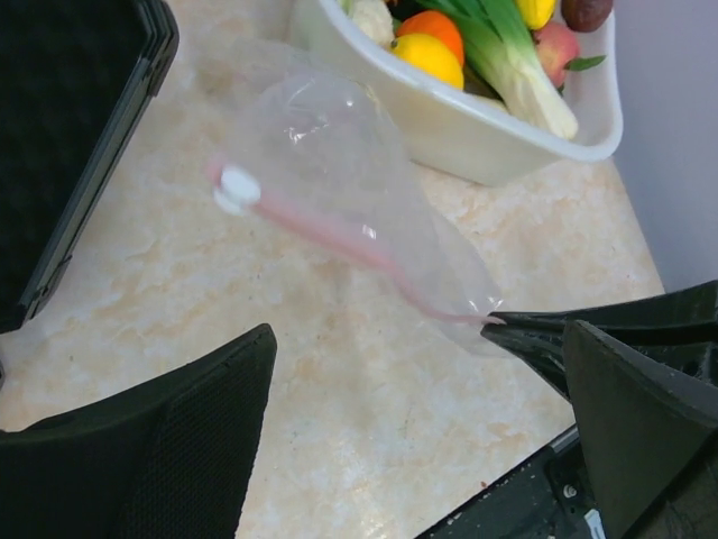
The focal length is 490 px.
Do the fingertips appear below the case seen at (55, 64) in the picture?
yes
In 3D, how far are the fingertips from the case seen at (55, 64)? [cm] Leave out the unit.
24.7
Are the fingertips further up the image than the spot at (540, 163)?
no
